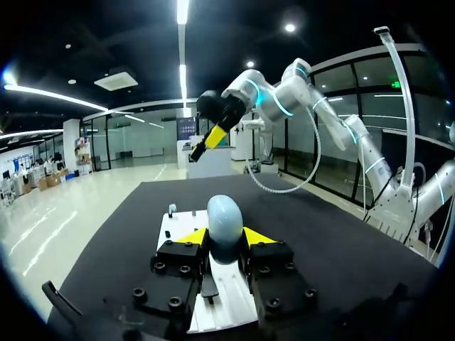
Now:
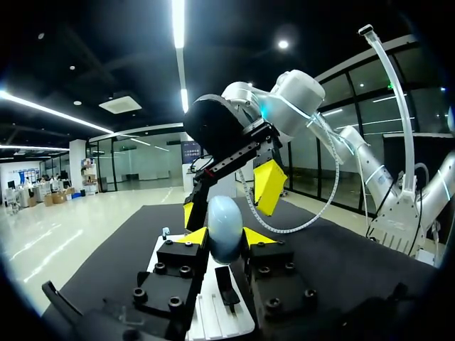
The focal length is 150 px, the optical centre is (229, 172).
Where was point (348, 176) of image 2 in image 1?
[343, 164]
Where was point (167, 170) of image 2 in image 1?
[161, 146]
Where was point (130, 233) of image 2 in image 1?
[131, 212]
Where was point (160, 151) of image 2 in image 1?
[154, 128]
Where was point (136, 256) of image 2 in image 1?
[140, 239]
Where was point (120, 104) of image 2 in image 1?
[116, 81]
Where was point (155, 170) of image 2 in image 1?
[149, 146]
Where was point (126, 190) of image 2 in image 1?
[120, 167]
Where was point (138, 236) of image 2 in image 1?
[140, 215]
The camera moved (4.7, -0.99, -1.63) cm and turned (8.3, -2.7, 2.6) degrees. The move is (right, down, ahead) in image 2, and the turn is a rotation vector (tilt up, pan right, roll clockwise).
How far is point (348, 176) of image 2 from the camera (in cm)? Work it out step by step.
In image 1: (343, 164)
Lens distortion: too large to triangulate
Estimated depth ≈ 195.7 cm
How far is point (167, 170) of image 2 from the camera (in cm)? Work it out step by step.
In image 1: (161, 146)
Lens distortion: too large to triangulate
Estimated depth ≈ 467.4 cm
